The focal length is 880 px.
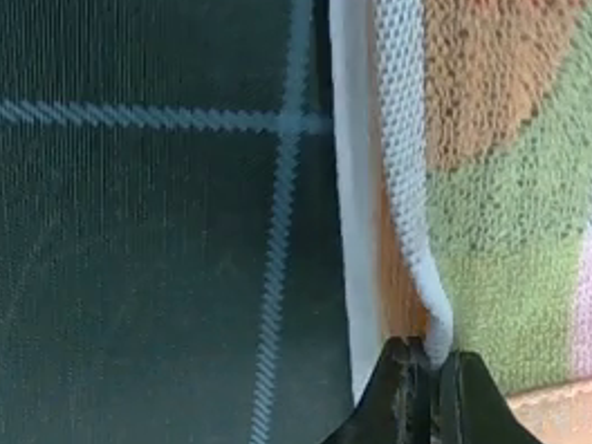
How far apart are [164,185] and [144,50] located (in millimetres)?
20

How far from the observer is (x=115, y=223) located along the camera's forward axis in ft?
0.45

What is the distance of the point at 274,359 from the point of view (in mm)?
154

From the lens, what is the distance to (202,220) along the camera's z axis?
0.457 feet

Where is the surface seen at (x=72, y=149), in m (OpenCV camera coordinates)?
(-0.030, -0.010, 0.131)

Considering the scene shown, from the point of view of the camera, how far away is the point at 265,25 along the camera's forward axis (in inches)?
4.95

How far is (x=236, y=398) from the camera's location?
157 millimetres

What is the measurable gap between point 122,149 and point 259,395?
0.05 metres

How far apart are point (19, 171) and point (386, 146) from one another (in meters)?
0.05

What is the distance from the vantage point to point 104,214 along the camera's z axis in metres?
0.14

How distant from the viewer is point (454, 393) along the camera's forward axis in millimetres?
117

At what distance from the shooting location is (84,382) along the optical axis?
0.493ft

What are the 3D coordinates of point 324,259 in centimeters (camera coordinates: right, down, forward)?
(0.5, 0.6, 14.6)

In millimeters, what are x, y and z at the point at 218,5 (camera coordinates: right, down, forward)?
(-10, -29, 124)

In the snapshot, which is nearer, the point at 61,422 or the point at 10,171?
the point at 10,171

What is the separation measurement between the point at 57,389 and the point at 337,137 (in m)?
0.06

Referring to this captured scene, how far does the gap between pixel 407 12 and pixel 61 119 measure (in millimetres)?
50

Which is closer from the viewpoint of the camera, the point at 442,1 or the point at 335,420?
the point at 442,1

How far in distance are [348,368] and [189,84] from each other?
0.06 m

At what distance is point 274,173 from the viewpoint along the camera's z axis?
13.7 cm

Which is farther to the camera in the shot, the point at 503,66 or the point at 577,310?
the point at 577,310
